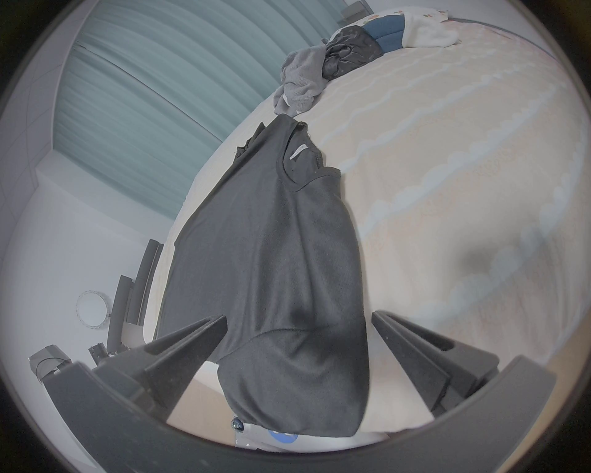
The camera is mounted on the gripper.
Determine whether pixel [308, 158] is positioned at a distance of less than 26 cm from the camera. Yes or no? yes
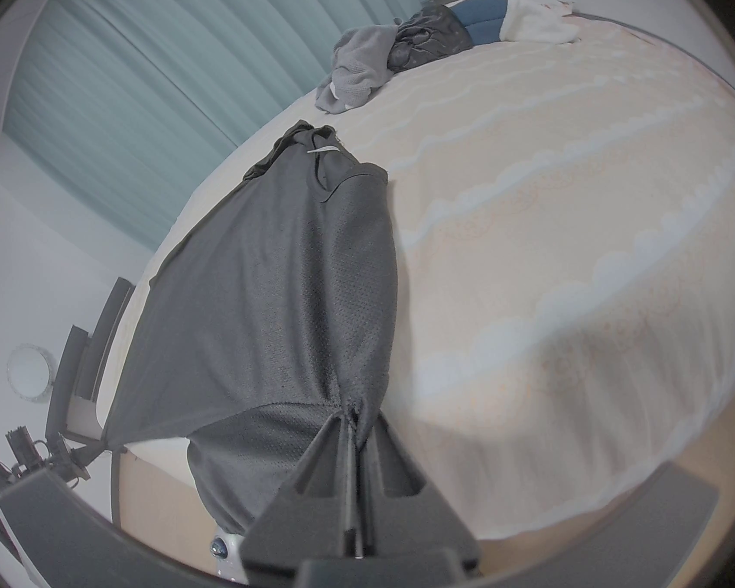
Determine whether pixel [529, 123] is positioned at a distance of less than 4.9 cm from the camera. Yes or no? no
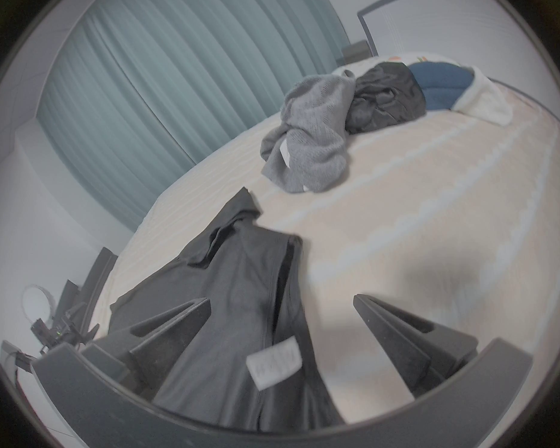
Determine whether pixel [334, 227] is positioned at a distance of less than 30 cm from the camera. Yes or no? yes
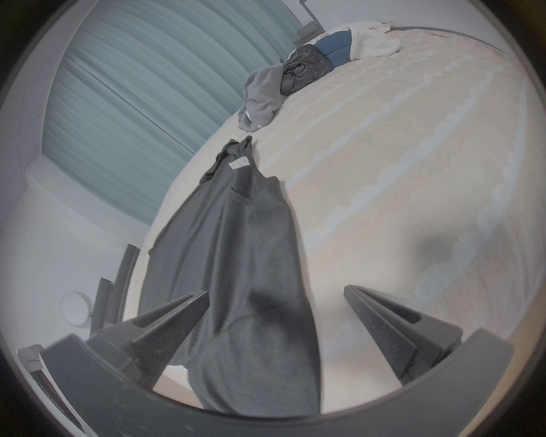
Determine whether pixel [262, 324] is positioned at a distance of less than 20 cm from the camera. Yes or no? yes
